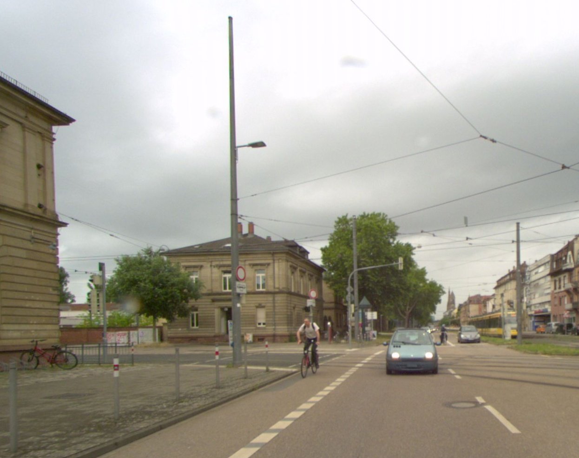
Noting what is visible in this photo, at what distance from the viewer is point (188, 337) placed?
158 feet

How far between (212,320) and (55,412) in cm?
3917

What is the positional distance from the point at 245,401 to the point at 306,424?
10.4 ft

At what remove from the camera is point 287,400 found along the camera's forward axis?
953cm

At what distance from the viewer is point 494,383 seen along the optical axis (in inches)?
385

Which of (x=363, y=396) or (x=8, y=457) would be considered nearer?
(x=8, y=457)

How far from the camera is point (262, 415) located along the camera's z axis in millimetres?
8172

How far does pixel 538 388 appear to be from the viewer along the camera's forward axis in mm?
8650

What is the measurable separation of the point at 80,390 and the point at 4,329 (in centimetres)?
744

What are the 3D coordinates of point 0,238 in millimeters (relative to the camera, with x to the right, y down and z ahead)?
(-9726, 705, 18897)

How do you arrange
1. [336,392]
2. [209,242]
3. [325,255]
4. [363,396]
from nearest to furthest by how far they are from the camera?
[363,396] < [336,392] < [209,242] < [325,255]

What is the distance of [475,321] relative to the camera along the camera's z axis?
214ft

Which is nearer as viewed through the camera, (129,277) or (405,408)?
(405,408)

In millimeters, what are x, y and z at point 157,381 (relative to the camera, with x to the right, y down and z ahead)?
(-3866, 4653, 13769)

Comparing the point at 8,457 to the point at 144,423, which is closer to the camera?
the point at 8,457

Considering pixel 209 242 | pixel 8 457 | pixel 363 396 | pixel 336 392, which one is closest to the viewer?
pixel 8 457

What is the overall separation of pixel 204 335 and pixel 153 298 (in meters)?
8.25

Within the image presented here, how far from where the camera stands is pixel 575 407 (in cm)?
633

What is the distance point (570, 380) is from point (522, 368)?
3579mm

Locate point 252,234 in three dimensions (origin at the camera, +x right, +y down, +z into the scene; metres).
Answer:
(-3.64, 0.88, 53.83)

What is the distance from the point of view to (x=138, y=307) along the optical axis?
136 ft

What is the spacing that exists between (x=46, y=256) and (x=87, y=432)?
14.4 meters

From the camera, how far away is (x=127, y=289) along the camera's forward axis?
41.5 metres
